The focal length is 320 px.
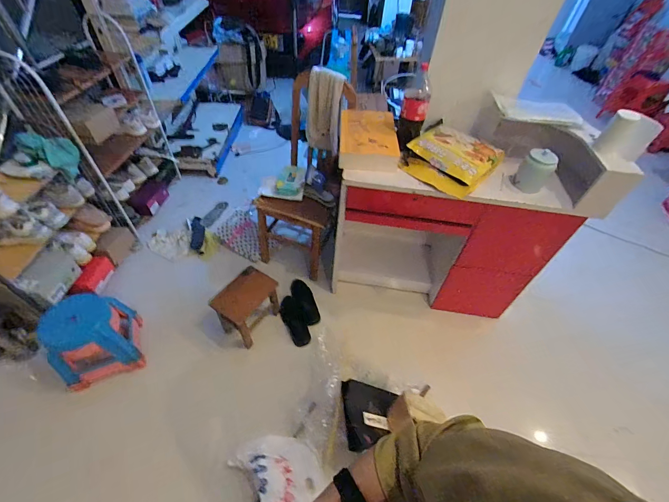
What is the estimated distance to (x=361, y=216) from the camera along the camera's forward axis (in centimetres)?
137.6

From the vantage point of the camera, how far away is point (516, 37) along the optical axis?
1.22 meters

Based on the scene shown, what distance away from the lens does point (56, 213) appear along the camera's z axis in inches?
57.61

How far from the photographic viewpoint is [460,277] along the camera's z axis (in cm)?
163.8

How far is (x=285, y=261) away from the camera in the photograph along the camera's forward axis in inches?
80.79

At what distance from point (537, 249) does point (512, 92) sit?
2.088 feet

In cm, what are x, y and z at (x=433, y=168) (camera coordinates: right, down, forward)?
(38.4, -32.1, 123.1)

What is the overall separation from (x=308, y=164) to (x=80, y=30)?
4.679 ft

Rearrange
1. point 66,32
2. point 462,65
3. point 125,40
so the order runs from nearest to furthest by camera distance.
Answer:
point 462,65 → point 66,32 → point 125,40

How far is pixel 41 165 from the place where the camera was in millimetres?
1397

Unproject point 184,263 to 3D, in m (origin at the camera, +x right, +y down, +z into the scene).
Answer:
(-0.956, 0.083, 2.011)

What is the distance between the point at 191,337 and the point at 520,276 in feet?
6.05

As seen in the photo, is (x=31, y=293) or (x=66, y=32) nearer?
(x=31, y=293)

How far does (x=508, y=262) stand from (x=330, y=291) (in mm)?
915

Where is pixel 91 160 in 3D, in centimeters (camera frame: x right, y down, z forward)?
(-125.9, -47.0, 163.6)

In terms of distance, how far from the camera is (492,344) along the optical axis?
150.4 centimetres

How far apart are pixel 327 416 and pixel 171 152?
83.47 inches

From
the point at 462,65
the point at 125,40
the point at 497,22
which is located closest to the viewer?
the point at 497,22

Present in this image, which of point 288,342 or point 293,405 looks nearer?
point 293,405

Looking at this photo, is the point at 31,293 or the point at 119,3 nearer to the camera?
the point at 31,293

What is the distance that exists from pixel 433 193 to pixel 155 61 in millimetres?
2204

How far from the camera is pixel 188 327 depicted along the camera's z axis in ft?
6.37

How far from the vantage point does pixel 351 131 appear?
1.31 meters
